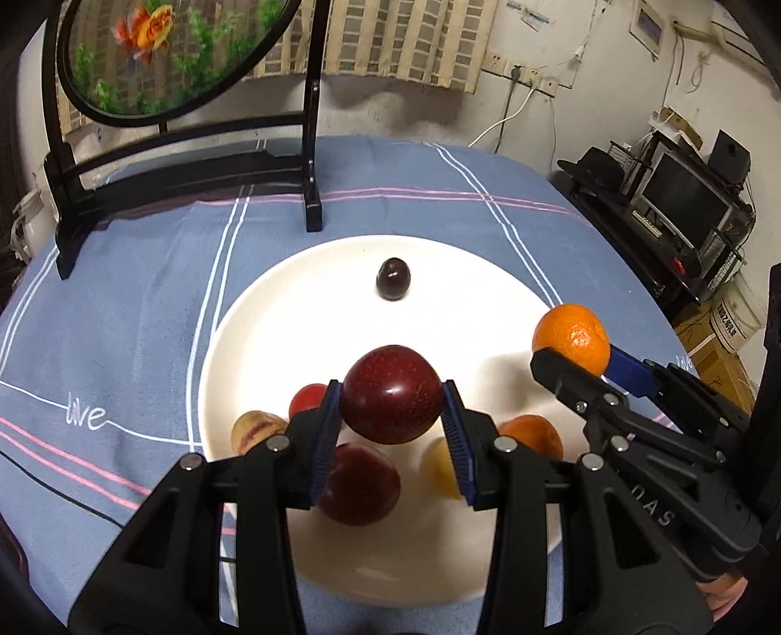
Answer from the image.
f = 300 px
Consider two claims. First: the small dark fruit located at [393, 279] is farther from the lens than the speckled tan fruit located at [256, 430]. Second: the speckled tan fruit located at [256, 430] is farther from the lens than the small dark fruit located at [393, 279]. Which one is correct, the first claim or the second claim?
A: the first claim B: the second claim
A

If the photo were rotated 180 degrees, which side of the speckled tan fruit located at [256, 430] would the dark red plum be on, left or right?
A: right B: left
B

A lid slides in horizontally and hides the yellow fruit located at [440, 469] only after hiding the small red fruit located at [308, 398]. From which side of the image does it enter: right or left?
A: left B: right
A

Which side of the black stand located at [195, 161] do I nudge, right or left, so it ends up closer to the middle of the image?
A: right B: left
B

